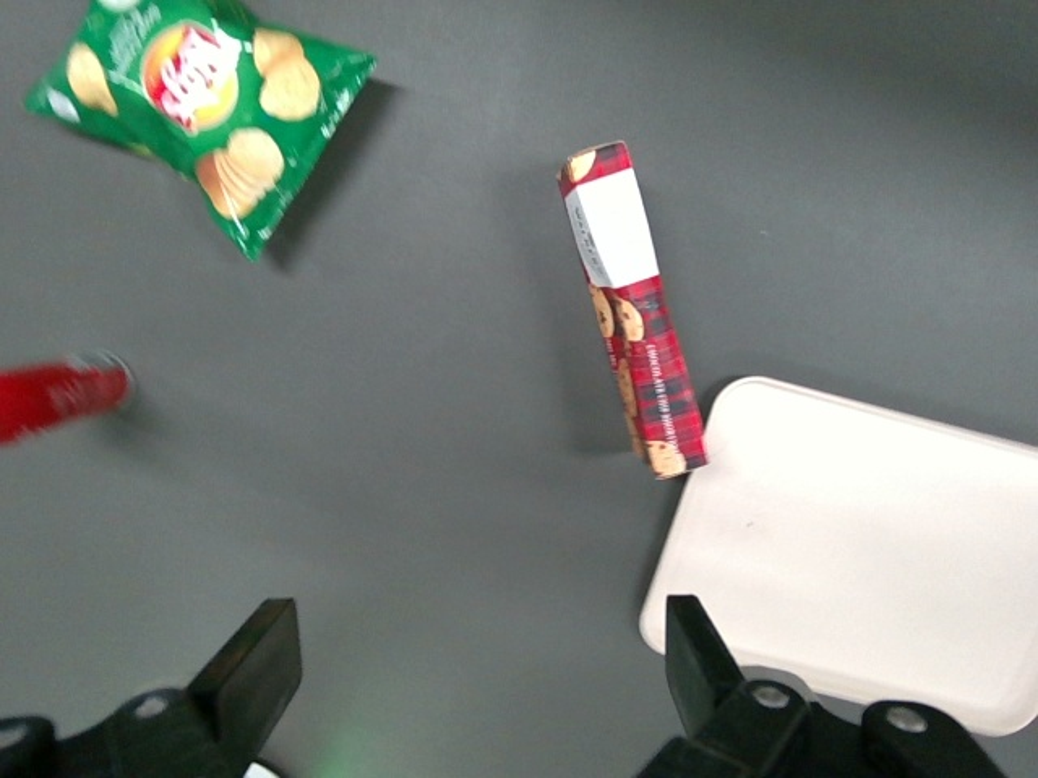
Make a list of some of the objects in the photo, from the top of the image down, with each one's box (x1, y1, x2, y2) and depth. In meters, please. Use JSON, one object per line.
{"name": "green chip bag", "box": [26, 0, 375, 259], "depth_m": 0.429}
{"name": "red cookie box", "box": [558, 141, 707, 478], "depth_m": 0.416}
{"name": "red soda can", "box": [0, 352, 135, 444], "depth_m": 0.440}
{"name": "white plastic tray", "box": [641, 378, 1038, 734], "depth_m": 0.558}

